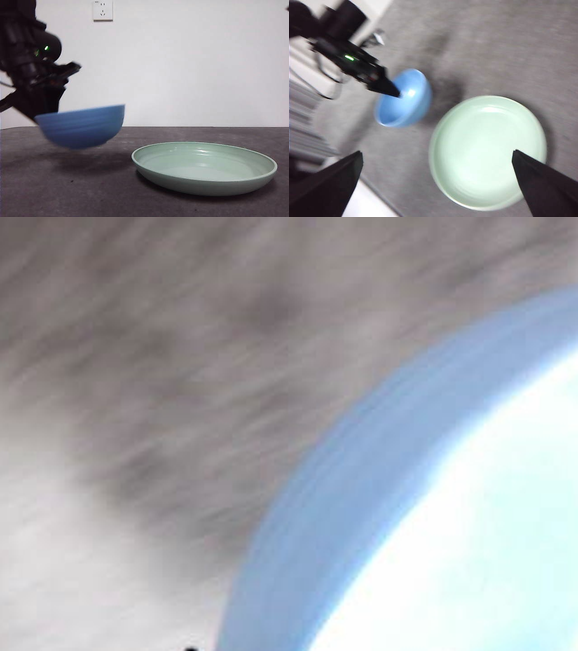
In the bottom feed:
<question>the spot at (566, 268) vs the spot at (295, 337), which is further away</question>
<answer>the spot at (566, 268)</answer>
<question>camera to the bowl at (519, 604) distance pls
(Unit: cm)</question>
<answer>about 17.0 centimetres</answer>
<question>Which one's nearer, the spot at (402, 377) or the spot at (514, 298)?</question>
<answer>the spot at (402, 377)</answer>
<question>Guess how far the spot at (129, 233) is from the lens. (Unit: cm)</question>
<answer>about 14.6 centimetres</answer>
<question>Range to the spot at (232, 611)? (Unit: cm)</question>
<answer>about 10.5 centimetres</answer>
